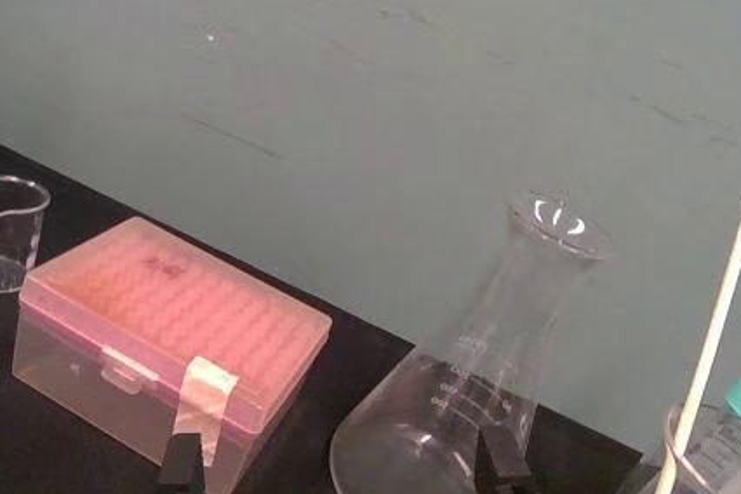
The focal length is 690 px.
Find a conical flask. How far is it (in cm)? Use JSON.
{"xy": [406, 446], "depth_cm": 29.0}
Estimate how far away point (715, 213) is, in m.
0.590
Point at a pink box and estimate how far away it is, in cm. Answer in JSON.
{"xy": [127, 315], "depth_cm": 28.6}
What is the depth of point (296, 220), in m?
0.726
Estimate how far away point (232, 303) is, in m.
0.317
